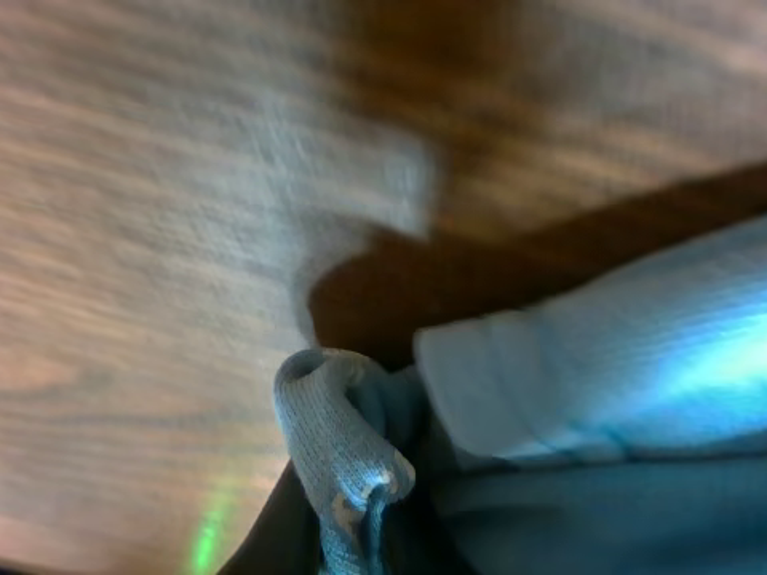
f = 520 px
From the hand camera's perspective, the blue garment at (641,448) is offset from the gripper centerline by 1.9 cm up.
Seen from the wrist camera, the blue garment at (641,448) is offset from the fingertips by 4.2 cm to the right.
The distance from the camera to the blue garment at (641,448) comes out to 7.3 cm.
